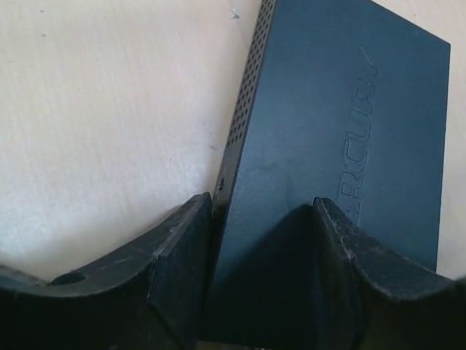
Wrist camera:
Left or right of the claw is the black network switch located at [337, 137]? Tell me briefly.
Answer: Right, no doubt.
Along the gripper's forward direction, how far do the fingertips have left to the black network switch located at [337, 137]? Tell me briefly.
Answer: 0.026 metres.
